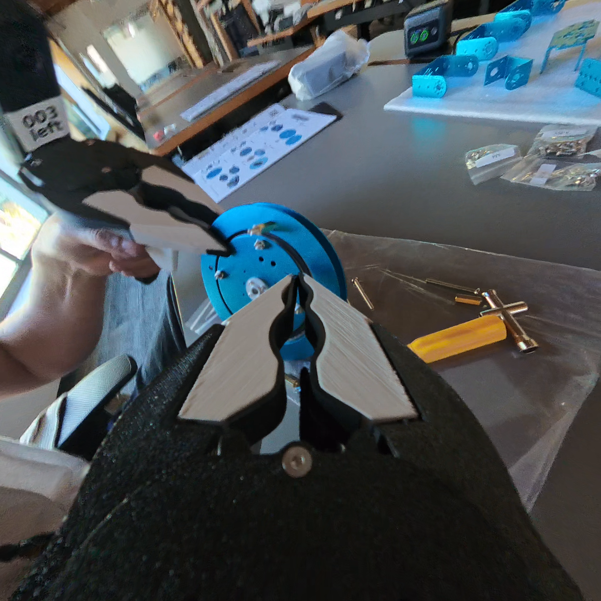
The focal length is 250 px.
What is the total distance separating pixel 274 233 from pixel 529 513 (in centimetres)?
19.5

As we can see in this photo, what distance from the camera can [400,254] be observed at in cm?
23.3

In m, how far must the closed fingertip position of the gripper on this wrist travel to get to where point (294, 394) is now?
0.097

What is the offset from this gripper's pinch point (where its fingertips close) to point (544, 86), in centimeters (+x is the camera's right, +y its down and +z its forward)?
(28.1, -23.1, 13.8)

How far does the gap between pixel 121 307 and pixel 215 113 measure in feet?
5.108

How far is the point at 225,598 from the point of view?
0.119 ft

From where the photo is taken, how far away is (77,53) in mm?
4548

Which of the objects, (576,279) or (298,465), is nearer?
(298,465)

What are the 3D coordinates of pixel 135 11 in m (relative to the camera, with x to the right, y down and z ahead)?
(-3.145, -5.511, 4.812)

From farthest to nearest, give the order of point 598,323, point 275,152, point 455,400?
1. point 275,152
2. point 598,323
3. point 455,400

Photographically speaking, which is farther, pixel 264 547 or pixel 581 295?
pixel 581 295

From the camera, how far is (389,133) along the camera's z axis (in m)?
0.370

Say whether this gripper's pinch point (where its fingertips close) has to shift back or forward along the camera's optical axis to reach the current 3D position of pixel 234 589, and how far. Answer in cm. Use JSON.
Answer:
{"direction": "back", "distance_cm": 11.5}

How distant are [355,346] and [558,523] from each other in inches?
5.20

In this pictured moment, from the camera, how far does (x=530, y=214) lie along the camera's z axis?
0.678ft

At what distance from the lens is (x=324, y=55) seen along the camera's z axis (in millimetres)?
552

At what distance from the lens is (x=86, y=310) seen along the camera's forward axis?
0.993ft

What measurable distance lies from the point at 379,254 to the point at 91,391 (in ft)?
1.799

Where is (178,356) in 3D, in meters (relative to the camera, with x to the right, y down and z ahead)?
(-0.196, 0.090, 0.405)

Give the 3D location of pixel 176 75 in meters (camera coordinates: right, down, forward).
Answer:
(-1.445, -2.626, 2.944)

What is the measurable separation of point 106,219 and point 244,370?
0.537 feet

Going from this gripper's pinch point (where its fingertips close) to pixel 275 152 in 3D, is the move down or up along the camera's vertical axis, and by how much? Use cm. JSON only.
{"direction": "up", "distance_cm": 26.5}

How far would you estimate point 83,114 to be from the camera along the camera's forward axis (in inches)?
156.58

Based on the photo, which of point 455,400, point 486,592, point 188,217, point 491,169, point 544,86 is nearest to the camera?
point 486,592

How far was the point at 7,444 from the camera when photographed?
32.7 centimetres

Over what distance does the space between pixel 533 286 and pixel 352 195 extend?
20.9 centimetres

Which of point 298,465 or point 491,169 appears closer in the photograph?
point 298,465
